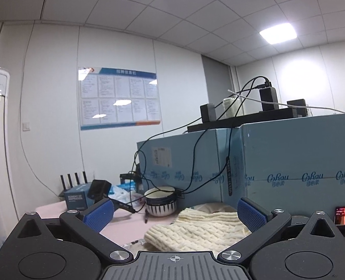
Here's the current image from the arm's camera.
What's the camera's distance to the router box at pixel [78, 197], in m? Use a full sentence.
Seen from the camera, the router box at pixel [78, 197] lies at a depth of 0.733 m.
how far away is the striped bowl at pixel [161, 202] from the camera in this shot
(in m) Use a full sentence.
The striped bowl at pixel [161, 202] is at a depth of 0.608 m.
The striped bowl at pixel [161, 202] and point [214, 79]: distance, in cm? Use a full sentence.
distance from the striped bowl at pixel [161, 202] to point [214, 79] is roughly 352.7 cm
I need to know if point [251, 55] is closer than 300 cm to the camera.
No.
